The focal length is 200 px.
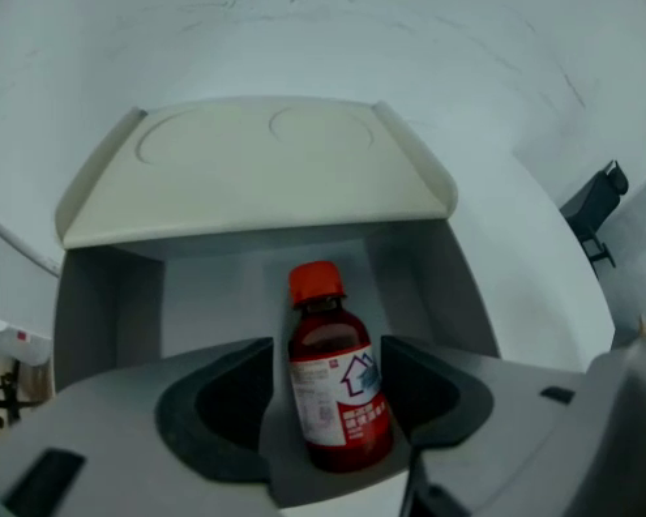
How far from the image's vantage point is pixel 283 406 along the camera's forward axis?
0.319 ft

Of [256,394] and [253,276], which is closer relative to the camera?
[256,394]

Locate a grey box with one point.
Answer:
[105, 304]

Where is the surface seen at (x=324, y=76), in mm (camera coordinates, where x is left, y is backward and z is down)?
(-1, -222, -267)

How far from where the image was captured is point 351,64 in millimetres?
211

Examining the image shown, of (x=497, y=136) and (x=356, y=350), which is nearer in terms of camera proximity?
(x=356, y=350)

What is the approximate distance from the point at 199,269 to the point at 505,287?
0.890ft

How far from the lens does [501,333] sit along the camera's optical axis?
135 mm

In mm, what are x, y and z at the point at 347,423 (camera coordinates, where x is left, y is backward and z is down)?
(-10, -70, 70)

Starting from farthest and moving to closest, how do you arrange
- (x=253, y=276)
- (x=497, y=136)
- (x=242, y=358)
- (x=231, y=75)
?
(x=497, y=136), (x=231, y=75), (x=253, y=276), (x=242, y=358)

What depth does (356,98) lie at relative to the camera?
0.852ft

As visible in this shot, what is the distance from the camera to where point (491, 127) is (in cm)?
33.6

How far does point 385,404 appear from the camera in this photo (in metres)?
0.084

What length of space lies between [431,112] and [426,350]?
428 mm

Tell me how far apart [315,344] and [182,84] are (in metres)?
0.342

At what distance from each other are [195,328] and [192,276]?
3.3cm

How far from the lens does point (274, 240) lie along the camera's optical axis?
0.127 meters

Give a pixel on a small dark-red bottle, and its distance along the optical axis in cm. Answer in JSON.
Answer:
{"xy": [337, 388], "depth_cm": 7.6}

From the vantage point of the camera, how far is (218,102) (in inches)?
4.27
